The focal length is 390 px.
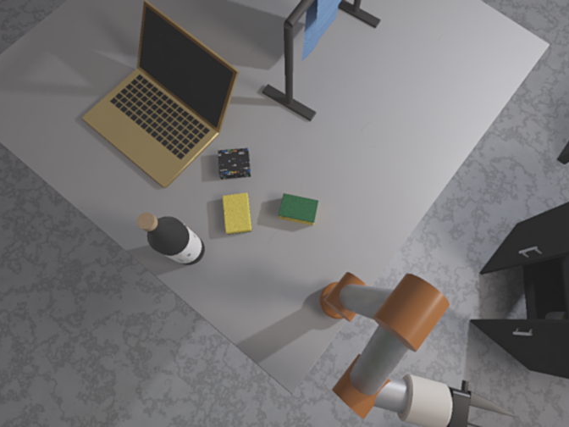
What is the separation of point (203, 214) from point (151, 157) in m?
0.207

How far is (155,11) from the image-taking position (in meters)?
0.969

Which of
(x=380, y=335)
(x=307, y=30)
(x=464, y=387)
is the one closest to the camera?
(x=380, y=335)

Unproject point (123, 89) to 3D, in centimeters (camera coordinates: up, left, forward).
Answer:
(33.8, 43.8, 108.3)

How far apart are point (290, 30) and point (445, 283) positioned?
4.967ft

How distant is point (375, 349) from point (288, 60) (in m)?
0.656

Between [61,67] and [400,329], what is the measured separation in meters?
1.149

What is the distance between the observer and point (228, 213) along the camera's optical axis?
973mm

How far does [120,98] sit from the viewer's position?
107.7 centimetres

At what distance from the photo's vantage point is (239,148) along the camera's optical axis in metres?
1.016

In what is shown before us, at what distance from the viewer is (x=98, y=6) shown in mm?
1171

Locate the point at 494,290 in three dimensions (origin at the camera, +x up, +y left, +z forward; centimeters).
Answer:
(-38.1, -103.8, 185.3)

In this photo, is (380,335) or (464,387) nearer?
(380,335)

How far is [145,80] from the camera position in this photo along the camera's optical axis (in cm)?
109.0

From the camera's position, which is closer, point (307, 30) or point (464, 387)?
point (464, 387)

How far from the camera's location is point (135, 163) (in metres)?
1.027

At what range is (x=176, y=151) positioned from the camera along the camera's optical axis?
3.390 feet

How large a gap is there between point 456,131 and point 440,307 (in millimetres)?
746

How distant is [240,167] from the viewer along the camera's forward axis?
100.2 cm

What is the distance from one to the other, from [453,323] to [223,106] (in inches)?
59.21

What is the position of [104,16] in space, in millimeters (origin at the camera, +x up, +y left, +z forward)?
(574, 523, 1162)

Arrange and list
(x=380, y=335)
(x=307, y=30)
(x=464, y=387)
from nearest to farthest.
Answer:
1. (x=380, y=335)
2. (x=464, y=387)
3. (x=307, y=30)
